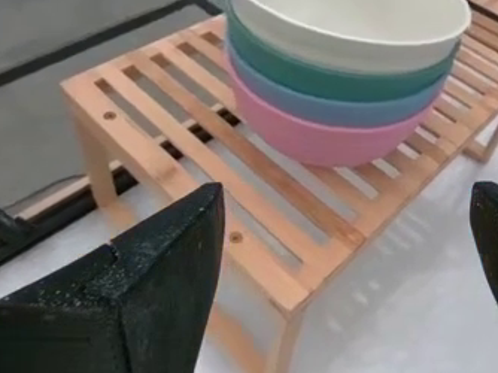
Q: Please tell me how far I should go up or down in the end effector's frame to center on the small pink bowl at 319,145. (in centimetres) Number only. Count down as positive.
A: 5.9
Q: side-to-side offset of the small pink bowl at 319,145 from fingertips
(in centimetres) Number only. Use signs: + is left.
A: 0.2
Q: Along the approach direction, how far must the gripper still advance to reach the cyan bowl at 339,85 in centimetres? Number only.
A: 15.3
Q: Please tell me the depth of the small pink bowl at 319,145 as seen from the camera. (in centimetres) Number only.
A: 29.6
